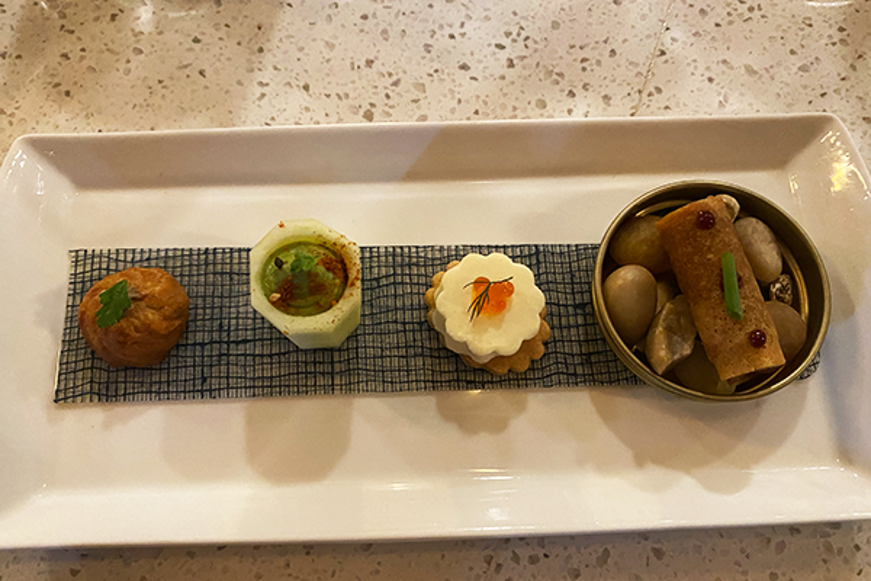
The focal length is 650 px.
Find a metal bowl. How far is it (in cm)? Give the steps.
Location: (793, 263)
Endpoints: (604, 240), (828, 318)
Size in pixels = sqrt((828 - 604)**2 + (318 - 240)**2) = 237 px
True size ~ 9.2 cm
Depth = focal length * true size / size in pixels = 650 * 9.2 / 237 = 25.2 cm
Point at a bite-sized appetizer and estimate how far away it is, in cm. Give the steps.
Location: (720, 289)
Endpoints: (685, 205), (754, 372)
Size in pixels = sqrt((754 - 685)**2 + (372 - 205)**2) = 181 px
True size ~ 6.5 cm
Depth = focal length * true size / size in pixels = 650 * 6.5 / 181 = 23.3 cm
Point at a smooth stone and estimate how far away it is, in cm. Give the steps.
Location: (630, 301)
Endpoints: (630, 265), (630, 347)
Size in pixels = 347 - 265 = 82 px
True size ~ 3.1 cm
Depth = focal length * true size / size in pixels = 650 * 3.1 / 82 = 24.6 cm
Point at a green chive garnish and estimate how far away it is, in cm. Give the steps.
Location: (730, 286)
Endpoints: (726, 253), (736, 320)
Size in pixels = sqrt((736 - 726)**2 + (320 - 253)**2) = 68 px
True size ~ 2.4 cm
Depth = focal length * true size / size in pixels = 650 * 2.4 / 68 = 22.9 cm
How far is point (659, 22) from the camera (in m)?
0.33
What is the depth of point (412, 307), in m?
0.27
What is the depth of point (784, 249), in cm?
25.9
